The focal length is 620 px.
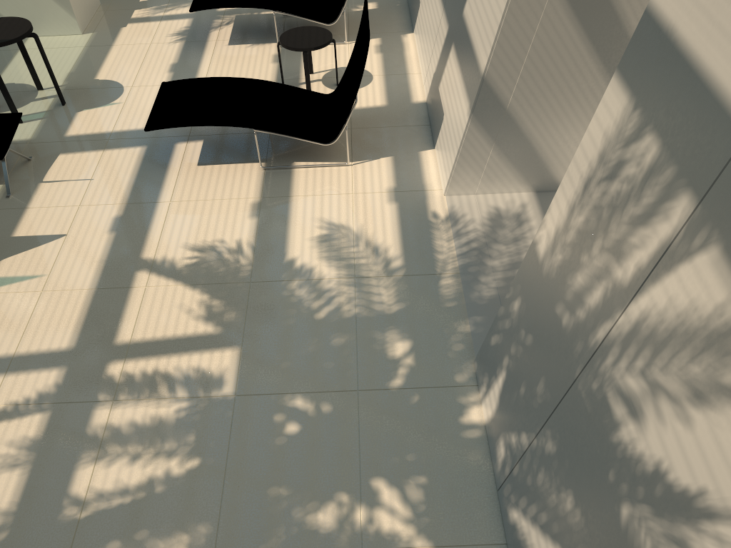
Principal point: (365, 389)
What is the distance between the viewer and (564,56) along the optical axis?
461 cm

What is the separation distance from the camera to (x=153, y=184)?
19.0ft

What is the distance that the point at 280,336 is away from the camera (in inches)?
177

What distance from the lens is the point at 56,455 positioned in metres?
3.91

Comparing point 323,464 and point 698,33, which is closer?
point 698,33

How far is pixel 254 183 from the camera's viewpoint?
5.74 m

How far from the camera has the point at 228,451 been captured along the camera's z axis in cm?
390

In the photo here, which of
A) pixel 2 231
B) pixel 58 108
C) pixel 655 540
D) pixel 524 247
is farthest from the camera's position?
pixel 58 108

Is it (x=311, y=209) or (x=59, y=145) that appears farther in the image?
(x=59, y=145)

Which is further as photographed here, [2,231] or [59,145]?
[59,145]

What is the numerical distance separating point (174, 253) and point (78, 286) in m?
0.79

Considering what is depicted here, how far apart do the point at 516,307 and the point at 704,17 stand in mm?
1685

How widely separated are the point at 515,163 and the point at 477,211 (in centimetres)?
50

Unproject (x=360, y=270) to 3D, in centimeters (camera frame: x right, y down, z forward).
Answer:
(-4, -94, 492)

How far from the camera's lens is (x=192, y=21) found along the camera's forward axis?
8.12 m

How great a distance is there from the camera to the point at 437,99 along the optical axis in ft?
20.0

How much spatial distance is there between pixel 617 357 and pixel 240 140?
493 cm

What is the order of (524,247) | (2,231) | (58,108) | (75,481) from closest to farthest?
1. (75,481)
2. (524,247)
3. (2,231)
4. (58,108)

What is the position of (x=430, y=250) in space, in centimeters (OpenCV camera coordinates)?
(52, -113, 505)

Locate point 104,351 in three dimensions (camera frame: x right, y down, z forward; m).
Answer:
(-1.87, -0.27, 4.46)

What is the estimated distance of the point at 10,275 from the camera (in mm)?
5022

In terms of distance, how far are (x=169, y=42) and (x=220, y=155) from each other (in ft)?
9.33

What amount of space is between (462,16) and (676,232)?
419cm
